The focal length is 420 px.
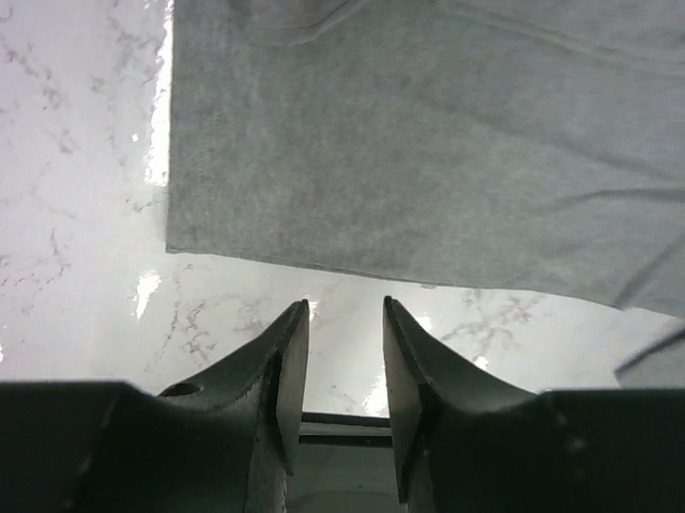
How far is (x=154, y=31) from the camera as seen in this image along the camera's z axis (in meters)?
0.168

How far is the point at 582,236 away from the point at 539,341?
0.322 feet

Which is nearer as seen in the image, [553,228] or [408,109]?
[408,109]

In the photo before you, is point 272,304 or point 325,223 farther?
point 272,304

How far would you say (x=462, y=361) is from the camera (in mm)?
93

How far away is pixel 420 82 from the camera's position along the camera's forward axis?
19.6cm

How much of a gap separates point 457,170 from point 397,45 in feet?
0.236

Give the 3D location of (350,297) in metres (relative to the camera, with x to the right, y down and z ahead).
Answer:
(0.001, 0.025, 0.266)

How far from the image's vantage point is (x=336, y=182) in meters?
0.217

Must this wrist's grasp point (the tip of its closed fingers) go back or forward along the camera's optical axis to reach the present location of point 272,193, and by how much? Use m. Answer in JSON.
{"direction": "forward", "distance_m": 0.066}

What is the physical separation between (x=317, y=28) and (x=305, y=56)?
0.040 ft

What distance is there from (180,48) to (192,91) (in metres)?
0.017

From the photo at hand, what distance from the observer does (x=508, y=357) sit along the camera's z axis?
330 millimetres

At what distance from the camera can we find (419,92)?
0.198m

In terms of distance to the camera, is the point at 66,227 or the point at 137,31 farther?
the point at 66,227

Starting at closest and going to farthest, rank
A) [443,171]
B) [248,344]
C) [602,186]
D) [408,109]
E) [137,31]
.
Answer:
[248,344], [137,31], [408,109], [443,171], [602,186]

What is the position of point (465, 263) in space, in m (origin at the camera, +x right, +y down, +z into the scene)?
(0.073, 0.003, 0.263)

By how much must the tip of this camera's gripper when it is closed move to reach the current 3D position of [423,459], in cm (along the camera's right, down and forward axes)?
(1.4, 1.6, -7.8)

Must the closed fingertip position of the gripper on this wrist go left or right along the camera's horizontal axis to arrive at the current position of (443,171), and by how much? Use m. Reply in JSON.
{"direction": "right", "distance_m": 0.052}

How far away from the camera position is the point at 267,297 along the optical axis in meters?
0.255

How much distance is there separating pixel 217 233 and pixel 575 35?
0.199 m

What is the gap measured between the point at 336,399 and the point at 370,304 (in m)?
0.098

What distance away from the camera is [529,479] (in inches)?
1.50

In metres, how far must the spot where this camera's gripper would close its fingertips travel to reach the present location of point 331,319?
0.127

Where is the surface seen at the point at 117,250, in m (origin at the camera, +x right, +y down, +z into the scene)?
(-0.122, -0.004, 0.220)

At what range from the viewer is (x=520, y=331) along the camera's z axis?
314mm

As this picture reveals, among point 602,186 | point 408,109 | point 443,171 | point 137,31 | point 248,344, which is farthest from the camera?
point 602,186
